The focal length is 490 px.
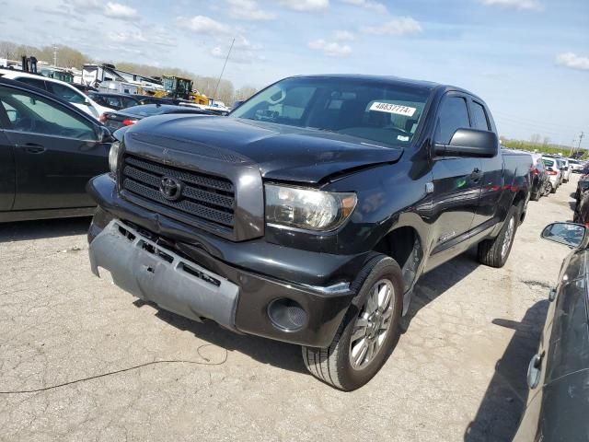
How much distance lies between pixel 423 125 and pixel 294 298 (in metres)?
1.73

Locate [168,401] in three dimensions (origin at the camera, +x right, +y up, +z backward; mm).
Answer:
(-679, -972, -2623)

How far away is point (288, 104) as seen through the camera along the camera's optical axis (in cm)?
392

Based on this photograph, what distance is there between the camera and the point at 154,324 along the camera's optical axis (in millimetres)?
3408

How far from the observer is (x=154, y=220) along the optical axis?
8.86ft

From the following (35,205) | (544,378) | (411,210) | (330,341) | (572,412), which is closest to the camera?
(572,412)

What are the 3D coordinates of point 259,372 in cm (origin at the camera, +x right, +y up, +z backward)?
(-22, -94, -301)

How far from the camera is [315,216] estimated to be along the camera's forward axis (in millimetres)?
2377

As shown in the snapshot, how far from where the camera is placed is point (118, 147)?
10.4ft

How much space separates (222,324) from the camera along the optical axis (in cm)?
249

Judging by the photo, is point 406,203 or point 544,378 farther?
point 406,203

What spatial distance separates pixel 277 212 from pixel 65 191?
11.2ft

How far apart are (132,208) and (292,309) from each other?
1.16 meters

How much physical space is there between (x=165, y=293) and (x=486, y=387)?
220 centimetres

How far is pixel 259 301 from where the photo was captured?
94.1 inches

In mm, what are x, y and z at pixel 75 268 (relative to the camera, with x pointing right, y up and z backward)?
(-1916, -414, -4238)

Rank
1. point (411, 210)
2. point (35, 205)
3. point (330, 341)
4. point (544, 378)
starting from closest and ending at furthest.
point (544, 378), point (330, 341), point (411, 210), point (35, 205)

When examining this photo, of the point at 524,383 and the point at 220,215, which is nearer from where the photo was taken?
the point at 220,215

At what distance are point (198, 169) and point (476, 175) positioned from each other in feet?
8.58

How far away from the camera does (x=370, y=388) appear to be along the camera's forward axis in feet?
9.95

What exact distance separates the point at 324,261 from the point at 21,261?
319cm

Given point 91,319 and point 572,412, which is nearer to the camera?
point 572,412

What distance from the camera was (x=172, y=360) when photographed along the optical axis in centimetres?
301
